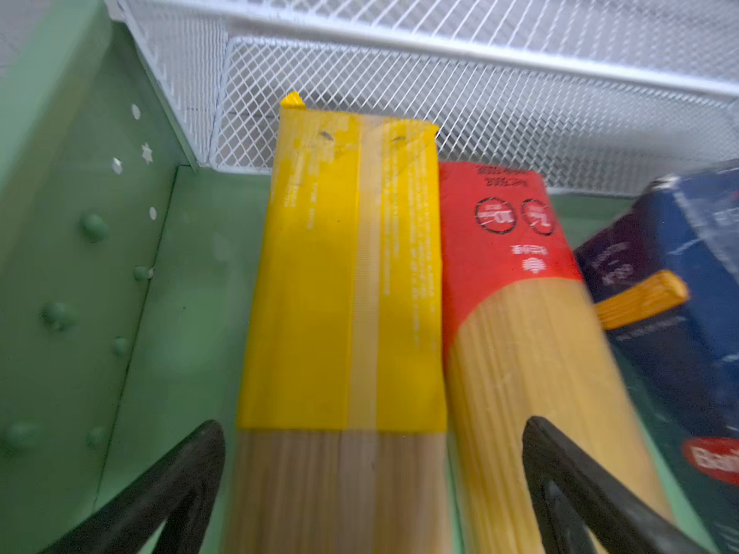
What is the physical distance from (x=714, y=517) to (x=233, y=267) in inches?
9.21

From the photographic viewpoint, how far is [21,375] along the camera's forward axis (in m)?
0.085

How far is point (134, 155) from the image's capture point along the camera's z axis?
0.424 ft

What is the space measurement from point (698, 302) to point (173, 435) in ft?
0.678

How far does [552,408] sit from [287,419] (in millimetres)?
96

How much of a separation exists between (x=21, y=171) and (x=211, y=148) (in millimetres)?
104

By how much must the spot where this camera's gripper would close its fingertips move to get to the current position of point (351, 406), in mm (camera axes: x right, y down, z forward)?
(-7, -6, 11)

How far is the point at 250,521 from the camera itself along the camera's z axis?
0.094 meters

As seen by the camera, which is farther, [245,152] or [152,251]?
[245,152]

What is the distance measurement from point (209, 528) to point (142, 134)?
14.9cm

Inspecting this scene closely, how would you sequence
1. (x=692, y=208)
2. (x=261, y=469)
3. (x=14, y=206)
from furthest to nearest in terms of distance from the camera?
(x=692, y=208) → (x=261, y=469) → (x=14, y=206)

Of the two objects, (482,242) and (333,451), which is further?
(482,242)

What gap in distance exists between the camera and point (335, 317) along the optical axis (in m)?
0.116

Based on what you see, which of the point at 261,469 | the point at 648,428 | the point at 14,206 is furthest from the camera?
the point at 648,428

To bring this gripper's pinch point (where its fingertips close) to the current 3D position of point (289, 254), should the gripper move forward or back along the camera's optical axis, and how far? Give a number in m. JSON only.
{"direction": "forward", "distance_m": 0.026}

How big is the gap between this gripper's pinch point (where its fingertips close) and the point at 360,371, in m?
0.022

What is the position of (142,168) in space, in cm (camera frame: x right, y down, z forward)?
(-10.0, -4.5, 13.6)

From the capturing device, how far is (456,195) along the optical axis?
6.01 inches

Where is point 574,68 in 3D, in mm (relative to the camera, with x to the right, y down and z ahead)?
(78, -74, 113)

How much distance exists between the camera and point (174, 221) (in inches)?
6.22

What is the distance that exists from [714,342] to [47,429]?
22.2 cm

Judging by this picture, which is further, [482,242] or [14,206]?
[482,242]

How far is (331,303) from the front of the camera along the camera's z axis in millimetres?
118

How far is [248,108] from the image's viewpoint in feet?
0.592

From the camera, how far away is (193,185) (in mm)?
166

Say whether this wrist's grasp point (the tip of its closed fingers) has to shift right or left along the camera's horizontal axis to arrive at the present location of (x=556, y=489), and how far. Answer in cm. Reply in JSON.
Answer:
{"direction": "right", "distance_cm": 4.5}

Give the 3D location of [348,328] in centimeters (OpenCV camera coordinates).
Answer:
(-0.8, 1.7, 11.6)
